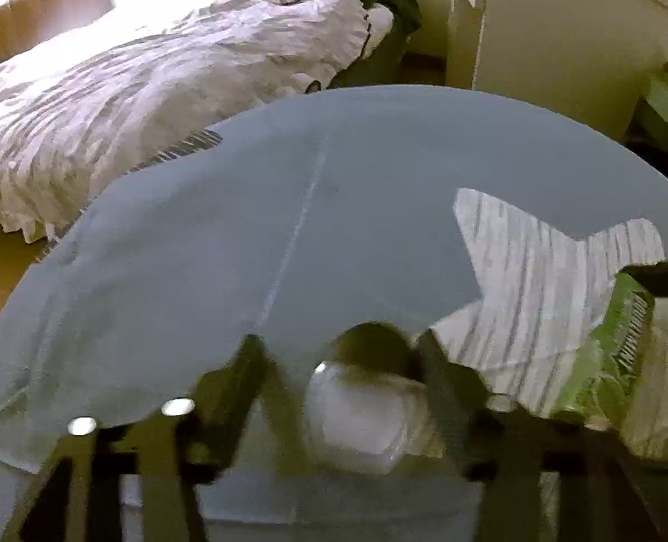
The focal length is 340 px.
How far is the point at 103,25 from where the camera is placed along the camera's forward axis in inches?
50.40

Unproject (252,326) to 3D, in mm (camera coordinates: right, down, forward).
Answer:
(-33, 23, 135)

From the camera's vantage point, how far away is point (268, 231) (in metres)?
0.164

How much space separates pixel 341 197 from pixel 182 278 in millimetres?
90

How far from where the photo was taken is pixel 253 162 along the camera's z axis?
19.3 centimetres

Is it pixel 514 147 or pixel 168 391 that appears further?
pixel 514 147

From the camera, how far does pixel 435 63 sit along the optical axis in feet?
4.983

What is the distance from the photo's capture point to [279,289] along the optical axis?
0.145 metres

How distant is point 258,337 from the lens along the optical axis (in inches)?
5.21

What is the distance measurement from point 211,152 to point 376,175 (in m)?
0.105

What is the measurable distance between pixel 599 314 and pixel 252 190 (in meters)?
0.193

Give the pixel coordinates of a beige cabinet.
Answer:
(571, 30)

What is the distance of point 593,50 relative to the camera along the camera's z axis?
399 millimetres

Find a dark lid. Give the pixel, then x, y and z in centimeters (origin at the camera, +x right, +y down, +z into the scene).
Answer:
(374, 347), at (1.5, 2.8, 12.2)

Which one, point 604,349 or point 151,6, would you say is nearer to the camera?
point 604,349

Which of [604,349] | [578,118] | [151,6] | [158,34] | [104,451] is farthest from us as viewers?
[151,6]

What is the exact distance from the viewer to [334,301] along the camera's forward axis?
14.2cm

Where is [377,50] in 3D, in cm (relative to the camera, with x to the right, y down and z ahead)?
(12.2, -62.4, 82.4)

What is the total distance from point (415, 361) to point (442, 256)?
0.057 metres
